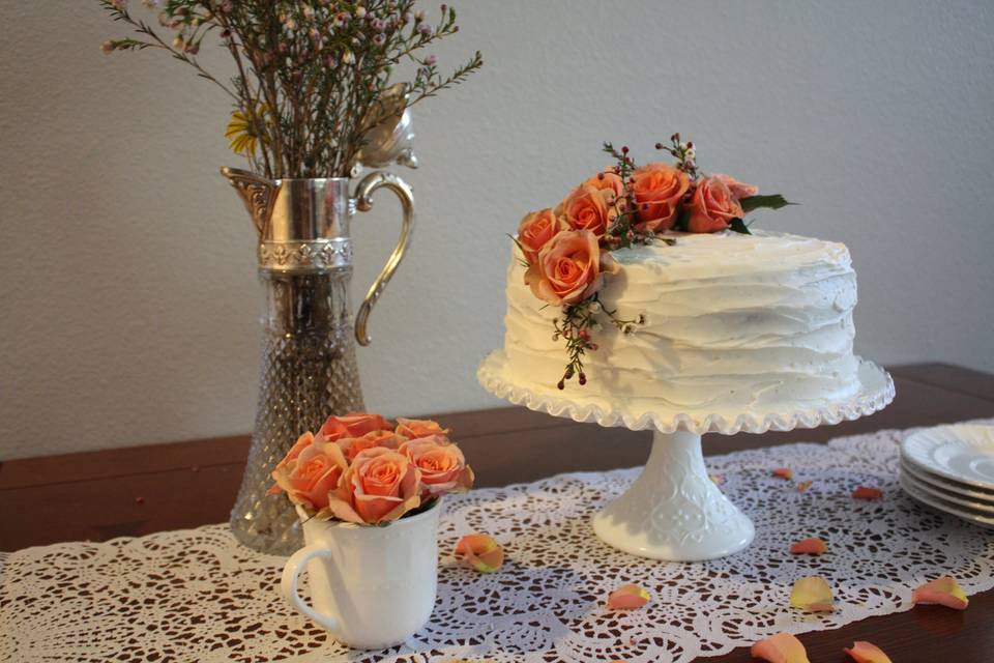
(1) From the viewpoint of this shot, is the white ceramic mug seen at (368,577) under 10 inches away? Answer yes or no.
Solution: no
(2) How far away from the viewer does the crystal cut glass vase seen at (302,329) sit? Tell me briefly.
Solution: Looks like 37.6 inches.
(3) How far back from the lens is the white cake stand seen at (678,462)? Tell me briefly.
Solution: 39.3 inches.
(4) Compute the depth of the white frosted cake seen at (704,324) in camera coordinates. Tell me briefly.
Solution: Approximately 34.9 inches.
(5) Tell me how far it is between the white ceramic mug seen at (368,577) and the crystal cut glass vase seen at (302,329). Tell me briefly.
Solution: I'd say 8.5 inches.
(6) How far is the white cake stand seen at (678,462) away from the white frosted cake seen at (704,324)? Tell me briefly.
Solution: Around 6.0 inches.
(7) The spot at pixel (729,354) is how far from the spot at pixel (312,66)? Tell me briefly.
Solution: roughly 13.4 inches
